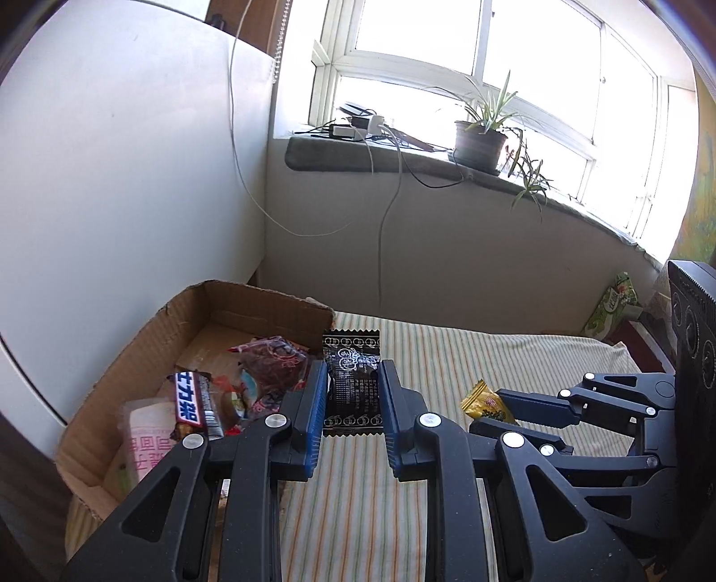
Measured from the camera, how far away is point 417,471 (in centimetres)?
6.6

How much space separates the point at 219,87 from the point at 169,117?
0.128 m

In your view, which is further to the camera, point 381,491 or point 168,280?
point 168,280

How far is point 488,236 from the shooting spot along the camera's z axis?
63.7 centimetres

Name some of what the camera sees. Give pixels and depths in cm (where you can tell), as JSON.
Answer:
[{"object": "black snack packet", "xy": [353, 381], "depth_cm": 11.9}, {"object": "white panel", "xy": [112, 178]}, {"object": "cardboard box", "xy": [134, 358], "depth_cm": 18.8}, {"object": "yellow packet", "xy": [485, 405], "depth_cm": 14.0}, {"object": "potted plant", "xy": [481, 143], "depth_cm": 54.0}, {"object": "cable", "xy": [380, 239]}]

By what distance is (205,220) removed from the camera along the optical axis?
1.220 feet

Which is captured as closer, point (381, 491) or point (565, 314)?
point (381, 491)

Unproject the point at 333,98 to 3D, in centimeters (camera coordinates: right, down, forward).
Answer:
(-9.2, -92.6, 104.0)

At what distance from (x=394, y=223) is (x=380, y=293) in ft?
0.645

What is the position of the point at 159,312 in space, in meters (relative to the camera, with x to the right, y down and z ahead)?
(-0.192, 0.015, 0.226)

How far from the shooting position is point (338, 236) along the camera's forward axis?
66.2cm

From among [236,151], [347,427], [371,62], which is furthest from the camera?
[371,62]

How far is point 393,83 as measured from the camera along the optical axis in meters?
1.023

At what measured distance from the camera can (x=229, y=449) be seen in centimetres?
6.8

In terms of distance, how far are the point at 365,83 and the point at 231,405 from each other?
55.65 inches

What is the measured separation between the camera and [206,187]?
13.80 inches

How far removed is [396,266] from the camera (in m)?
0.694

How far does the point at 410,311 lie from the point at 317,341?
0.513 meters
